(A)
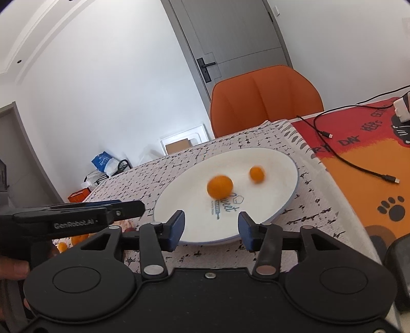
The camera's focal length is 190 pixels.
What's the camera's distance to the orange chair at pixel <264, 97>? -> 73.1 cm.
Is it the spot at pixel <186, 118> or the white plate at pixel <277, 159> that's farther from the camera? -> The spot at pixel <186, 118>.
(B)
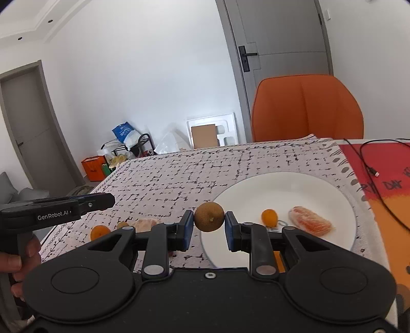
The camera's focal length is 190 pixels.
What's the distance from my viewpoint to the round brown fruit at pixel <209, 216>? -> 12.1 cm.
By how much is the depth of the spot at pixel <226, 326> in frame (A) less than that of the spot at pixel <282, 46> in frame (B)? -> 117.0 cm.
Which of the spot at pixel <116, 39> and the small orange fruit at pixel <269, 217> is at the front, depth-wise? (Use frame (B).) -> The small orange fruit at pixel <269, 217>.
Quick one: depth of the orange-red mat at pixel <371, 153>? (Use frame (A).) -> 23.0 cm.
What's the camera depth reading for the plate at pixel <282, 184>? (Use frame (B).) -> 28.9 cm.
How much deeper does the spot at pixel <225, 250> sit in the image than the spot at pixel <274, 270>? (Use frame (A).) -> 14.0 cm.
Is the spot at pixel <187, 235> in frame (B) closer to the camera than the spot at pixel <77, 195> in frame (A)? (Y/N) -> Y.
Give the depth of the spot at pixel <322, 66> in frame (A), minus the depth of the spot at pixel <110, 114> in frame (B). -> -101.3 cm.
